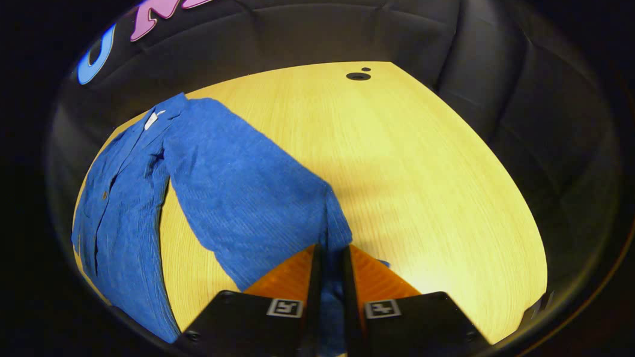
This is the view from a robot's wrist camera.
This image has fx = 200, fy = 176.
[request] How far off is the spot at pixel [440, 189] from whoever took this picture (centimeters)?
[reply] 17.8 cm
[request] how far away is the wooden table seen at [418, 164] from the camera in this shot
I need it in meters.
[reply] 0.203 m
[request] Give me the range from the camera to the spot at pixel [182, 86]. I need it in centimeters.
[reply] 42.4 cm
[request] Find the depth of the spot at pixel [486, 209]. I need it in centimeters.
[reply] 15.2 cm
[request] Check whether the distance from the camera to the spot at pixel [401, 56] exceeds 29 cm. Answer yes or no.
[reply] Yes
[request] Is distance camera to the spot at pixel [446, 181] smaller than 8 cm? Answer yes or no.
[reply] No
